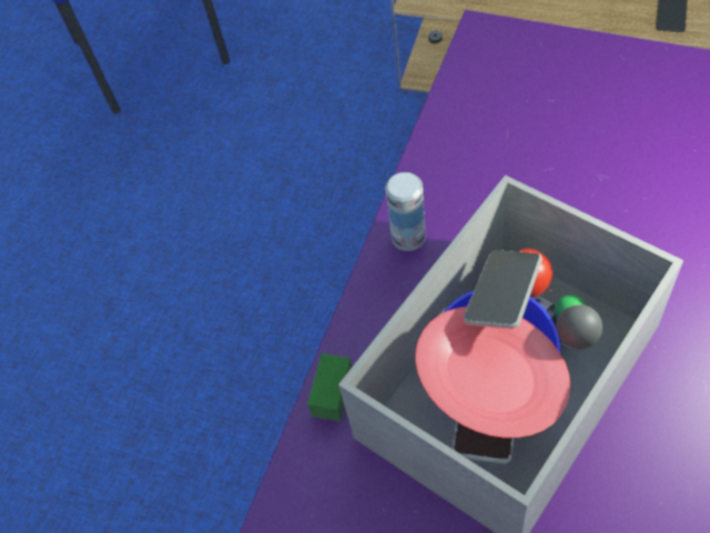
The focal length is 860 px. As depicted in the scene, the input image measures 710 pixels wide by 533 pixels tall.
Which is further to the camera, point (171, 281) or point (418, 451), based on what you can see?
point (171, 281)

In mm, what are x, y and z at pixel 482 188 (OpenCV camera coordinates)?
(206, -127, 1384)

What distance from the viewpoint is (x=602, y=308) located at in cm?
123.6

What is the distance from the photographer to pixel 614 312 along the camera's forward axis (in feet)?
4.037

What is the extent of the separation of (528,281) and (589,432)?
0.215m

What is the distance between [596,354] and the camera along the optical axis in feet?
3.928

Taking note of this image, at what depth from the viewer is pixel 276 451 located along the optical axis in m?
1.174

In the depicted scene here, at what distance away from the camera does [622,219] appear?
52.00 inches

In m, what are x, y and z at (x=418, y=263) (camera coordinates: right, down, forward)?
(0.098, -0.004, 1.317)

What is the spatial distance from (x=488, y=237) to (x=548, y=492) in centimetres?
36.7

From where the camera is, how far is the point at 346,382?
40.61 inches

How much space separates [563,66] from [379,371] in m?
0.721

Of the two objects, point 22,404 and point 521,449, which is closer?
point 521,449

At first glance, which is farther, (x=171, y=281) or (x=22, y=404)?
(x=171, y=281)

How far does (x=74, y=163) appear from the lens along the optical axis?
2.588 m

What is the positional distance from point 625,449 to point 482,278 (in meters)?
0.294

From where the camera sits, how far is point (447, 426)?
116.3 cm

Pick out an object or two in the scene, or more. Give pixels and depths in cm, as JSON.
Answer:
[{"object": "phone", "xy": [503, 290], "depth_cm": 109.4}, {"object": "block", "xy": [327, 388], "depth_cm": 117.2}, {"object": "can", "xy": [406, 211], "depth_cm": 124.2}, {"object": "plate", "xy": [493, 375], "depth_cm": 105.1}]
